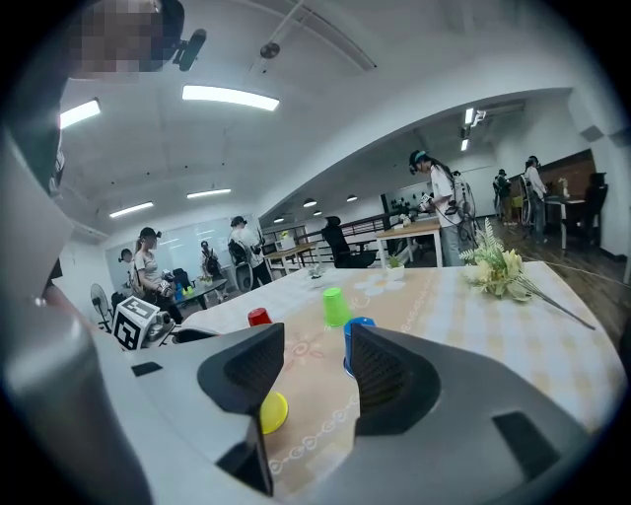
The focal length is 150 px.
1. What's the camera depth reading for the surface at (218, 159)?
Approximately 10.7ft.
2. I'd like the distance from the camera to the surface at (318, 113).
Roughly 7.9ft from the viewpoint.
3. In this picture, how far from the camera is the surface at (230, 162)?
It's about 11.7ft away.
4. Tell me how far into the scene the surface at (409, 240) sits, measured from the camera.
Roughly 8.3ft.
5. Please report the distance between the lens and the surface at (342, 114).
The camera is 6.9ft from the surface at (342, 114).
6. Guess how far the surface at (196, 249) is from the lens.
13.0ft.
